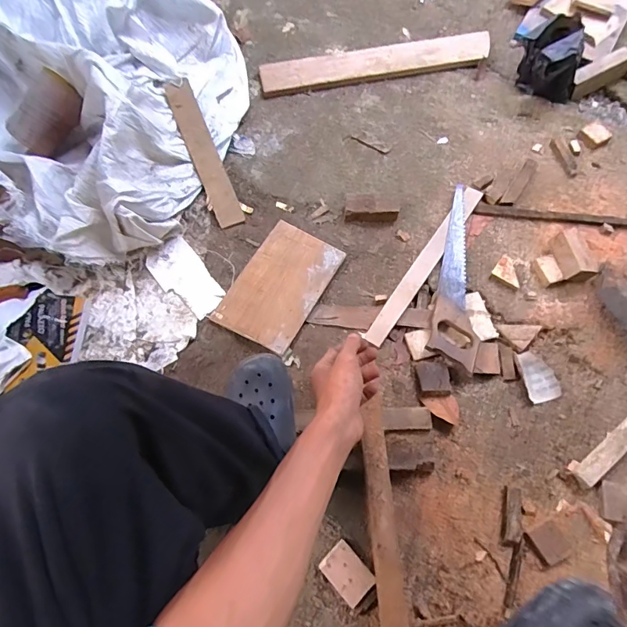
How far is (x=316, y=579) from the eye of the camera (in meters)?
0.706

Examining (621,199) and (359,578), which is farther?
(621,199)

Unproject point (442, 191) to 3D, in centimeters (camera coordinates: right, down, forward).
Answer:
(29.7, -27.9, 100.7)

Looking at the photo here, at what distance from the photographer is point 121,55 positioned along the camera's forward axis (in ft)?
3.680

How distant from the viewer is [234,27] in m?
1.265

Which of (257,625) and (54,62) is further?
(54,62)

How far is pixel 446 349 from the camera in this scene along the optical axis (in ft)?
2.747

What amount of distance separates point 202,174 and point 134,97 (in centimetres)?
21.0

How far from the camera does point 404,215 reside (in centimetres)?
98.3

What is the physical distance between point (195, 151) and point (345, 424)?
0.841m

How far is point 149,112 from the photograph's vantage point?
41.15 inches

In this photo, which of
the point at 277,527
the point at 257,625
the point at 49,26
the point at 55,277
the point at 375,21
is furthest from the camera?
the point at 375,21

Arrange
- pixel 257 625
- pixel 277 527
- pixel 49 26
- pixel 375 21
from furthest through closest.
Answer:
pixel 375 21 → pixel 49 26 → pixel 277 527 → pixel 257 625

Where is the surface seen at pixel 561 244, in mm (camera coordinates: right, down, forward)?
(503, -140, 889)

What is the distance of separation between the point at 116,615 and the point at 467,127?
1.154m

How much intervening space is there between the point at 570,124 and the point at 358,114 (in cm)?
51.9

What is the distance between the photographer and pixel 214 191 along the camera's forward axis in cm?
101.8

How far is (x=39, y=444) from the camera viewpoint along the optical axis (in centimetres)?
26.7

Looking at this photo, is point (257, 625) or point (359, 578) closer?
point (257, 625)

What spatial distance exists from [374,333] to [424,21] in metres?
0.990

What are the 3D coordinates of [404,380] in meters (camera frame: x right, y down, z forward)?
(0.175, 0.129, 0.843)

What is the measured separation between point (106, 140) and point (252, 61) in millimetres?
547

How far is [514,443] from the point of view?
2.577ft
